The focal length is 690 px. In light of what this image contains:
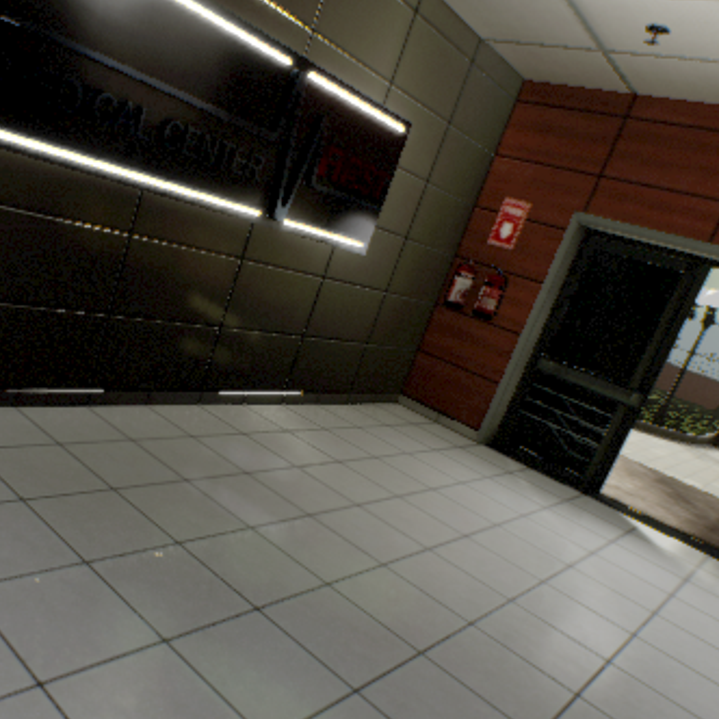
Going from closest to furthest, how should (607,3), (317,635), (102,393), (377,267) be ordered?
(317,635) < (102,393) < (607,3) < (377,267)

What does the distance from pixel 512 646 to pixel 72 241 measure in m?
3.02

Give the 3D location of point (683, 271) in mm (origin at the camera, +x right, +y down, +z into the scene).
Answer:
(2620, -705, 6504)

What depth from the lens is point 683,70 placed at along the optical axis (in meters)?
5.66

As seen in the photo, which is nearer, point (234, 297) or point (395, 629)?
point (395, 629)

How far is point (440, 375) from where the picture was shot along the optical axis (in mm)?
7309

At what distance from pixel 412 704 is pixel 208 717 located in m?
0.83

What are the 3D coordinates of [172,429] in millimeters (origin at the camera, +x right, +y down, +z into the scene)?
(-1217, 458, 4284)

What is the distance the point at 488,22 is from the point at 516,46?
473 millimetres

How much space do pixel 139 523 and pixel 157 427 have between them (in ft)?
4.27

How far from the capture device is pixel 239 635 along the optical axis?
8.15 ft

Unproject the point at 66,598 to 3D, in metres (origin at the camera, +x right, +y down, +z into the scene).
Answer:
(-1.04, 0.85, 2.27)

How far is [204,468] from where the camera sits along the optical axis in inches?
153

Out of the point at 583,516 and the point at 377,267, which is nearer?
the point at 583,516

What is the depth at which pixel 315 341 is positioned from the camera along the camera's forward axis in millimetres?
5907

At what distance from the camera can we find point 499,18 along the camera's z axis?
5588mm

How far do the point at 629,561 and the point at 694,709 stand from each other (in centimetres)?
180

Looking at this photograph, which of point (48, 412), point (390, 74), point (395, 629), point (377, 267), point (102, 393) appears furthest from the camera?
point (377, 267)

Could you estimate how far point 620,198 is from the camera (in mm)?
6559

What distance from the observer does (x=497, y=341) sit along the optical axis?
23.1 ft

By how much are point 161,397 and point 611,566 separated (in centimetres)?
321

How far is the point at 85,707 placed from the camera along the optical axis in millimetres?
1846

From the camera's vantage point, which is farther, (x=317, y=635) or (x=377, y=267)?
(x=377, y=267)
